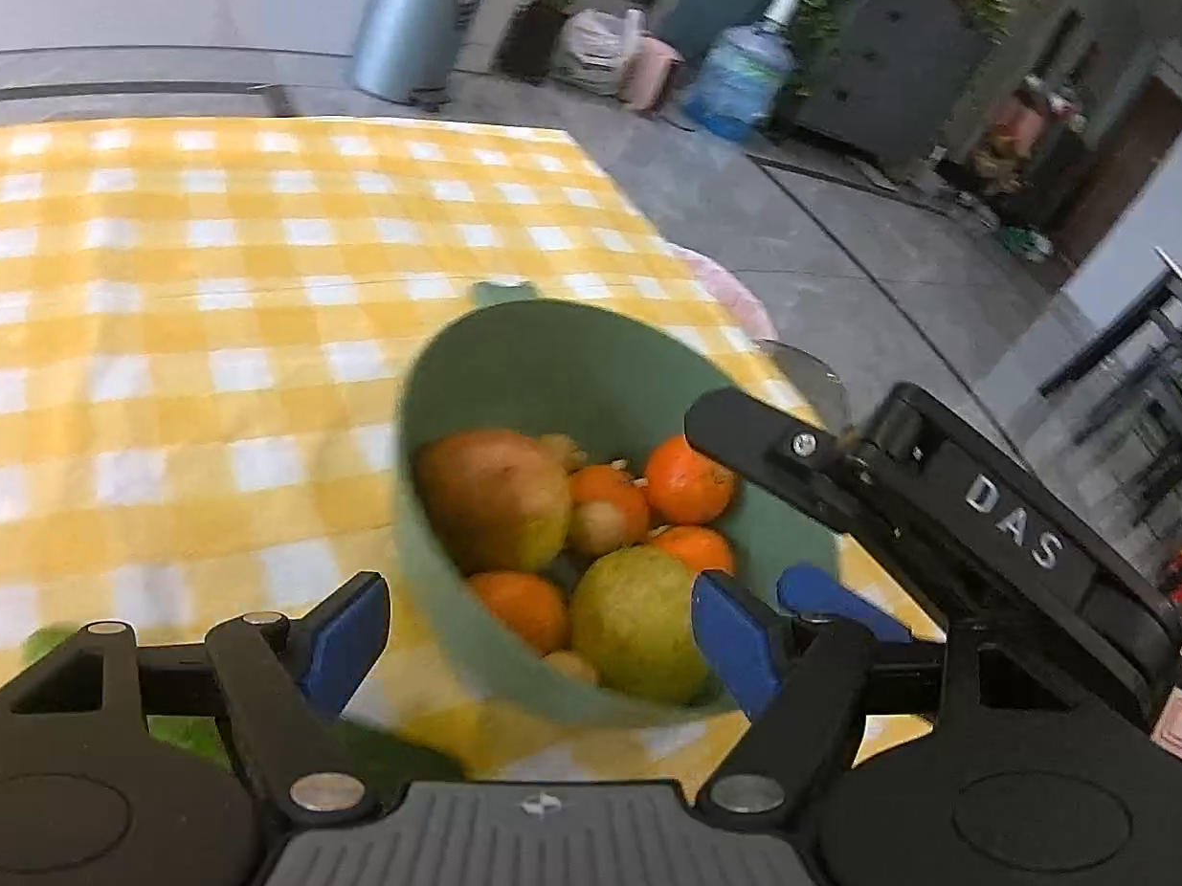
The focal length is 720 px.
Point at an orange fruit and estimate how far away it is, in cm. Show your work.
Location: (518, 598)
Edge pixels: (489, 571), (567, 636)
Size in pixels = sqrt((567 - 489)^2 + (636 - 571)^2) = 102 px
True size: about 3.9 cm
Depth = focal length * true size / size in pixels = 720 * 3.9 / 102 = 27.5 cm
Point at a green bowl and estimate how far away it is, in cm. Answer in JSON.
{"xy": [528, 365], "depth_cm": 33.8}
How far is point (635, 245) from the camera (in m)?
0.574
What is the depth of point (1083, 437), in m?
2.198
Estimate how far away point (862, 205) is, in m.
2.616
